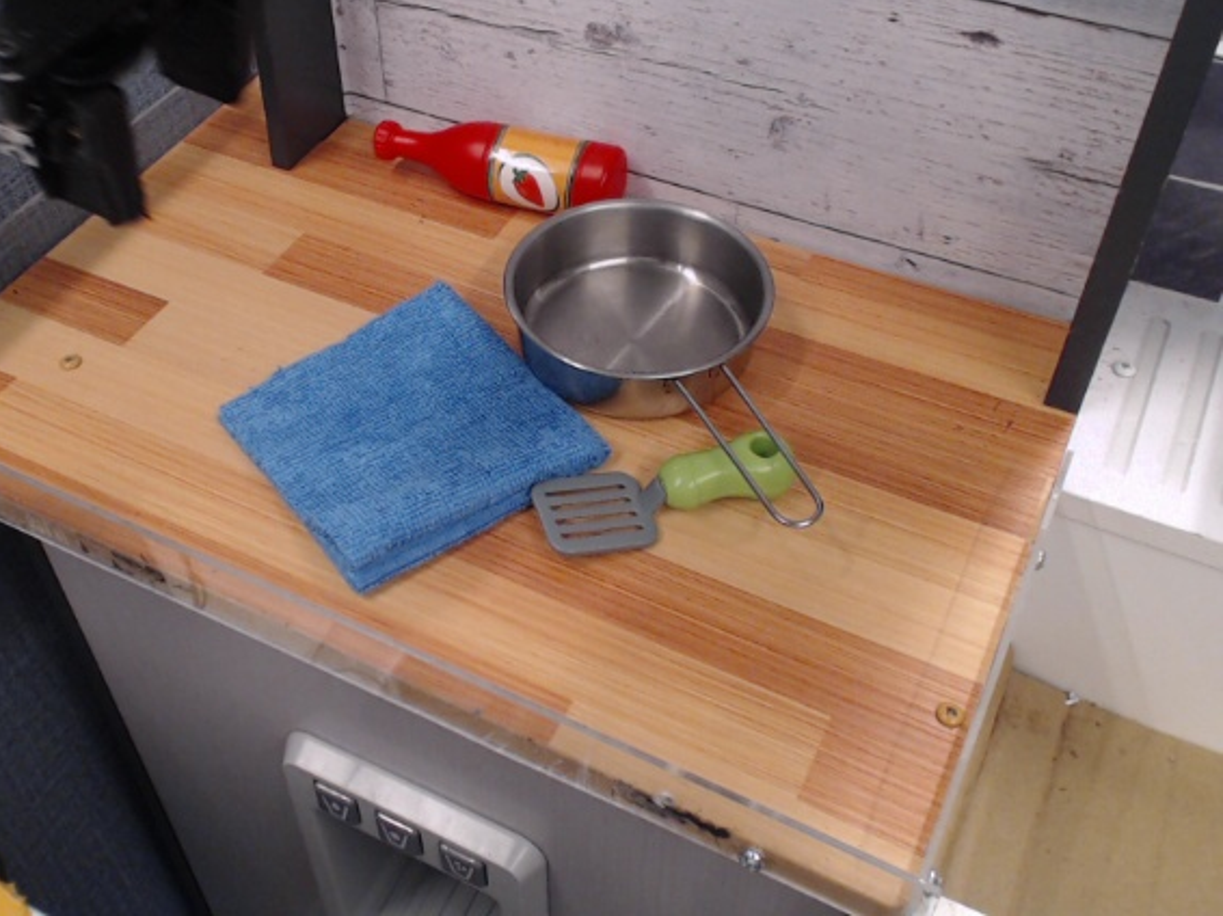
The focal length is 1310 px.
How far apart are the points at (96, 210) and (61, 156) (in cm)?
1.8
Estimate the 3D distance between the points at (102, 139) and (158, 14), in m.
0.04
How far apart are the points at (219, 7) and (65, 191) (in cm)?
6.5
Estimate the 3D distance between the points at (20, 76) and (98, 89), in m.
0.02
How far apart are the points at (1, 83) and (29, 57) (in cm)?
0.9
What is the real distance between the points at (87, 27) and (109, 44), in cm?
2.3
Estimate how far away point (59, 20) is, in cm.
30.6
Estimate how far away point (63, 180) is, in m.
0.35
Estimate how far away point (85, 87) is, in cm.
31.4
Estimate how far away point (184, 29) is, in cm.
37.3
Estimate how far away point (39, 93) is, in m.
0.31
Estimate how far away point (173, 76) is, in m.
0.39
